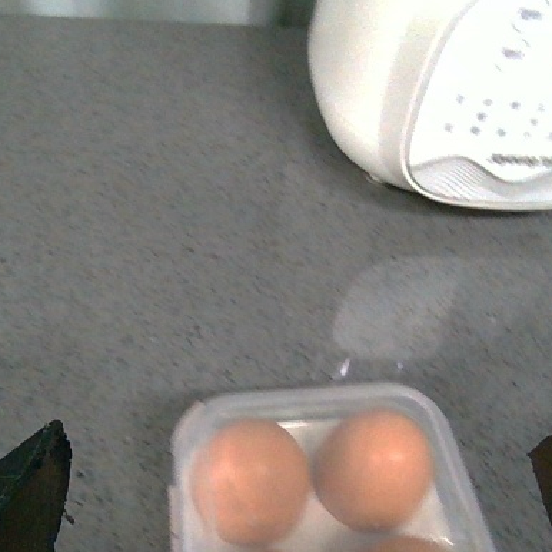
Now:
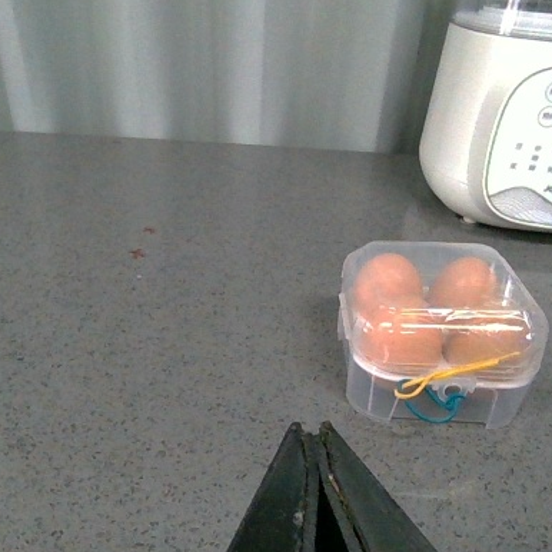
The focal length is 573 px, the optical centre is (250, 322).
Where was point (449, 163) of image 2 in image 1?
[354, 104]
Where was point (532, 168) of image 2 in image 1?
[476, 130]
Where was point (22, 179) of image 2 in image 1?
out of view
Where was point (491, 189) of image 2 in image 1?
[413, 159]
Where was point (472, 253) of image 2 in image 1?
[392, 399]
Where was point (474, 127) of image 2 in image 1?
[392, 59]
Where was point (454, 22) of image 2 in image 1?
out of view
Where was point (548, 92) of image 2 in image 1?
[517, 15]
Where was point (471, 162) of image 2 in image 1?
[385, 113]
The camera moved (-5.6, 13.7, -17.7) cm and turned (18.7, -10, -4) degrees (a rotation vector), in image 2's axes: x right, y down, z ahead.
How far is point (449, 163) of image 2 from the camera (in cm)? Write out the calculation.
In image 1: (354, 104)
Lens distortion: small
Corrected for the turn = (354, 104) rotated by (-18.7, 10, 4) degrees = (461, 307)
Parallax in y = 307 - 163 = 144 px
Pixels from centre = 307 - 322 = -15 px
Depth = (focal length × move down - pixels from centre × move ahead) / parallax = (573 × 13.7 - (-15) × (-17.7)) / 144 = (7850.1 - 265.5) / 144 = 7584.6 / 144 = 52.7 cm
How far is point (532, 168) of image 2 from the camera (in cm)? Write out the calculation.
In image 1: (476, 130)
Lens distortion: small
Corrected for the turn = (476, 130) rotated by (-18.7, 10, 4) degrees = (594, 336)
Parallax in y = 336 - 168 = 168 px
Pixels from centre = 336 - 322 = 14 px
Depth = (focal length × move down - pixels from centre × move ahead) / parallax = (573 × 13.7 - 14 × (-17.7)) / 168 = (7850.1 - (-247.8)) / 168 = 8097.9 / 168 = 48.2 cm
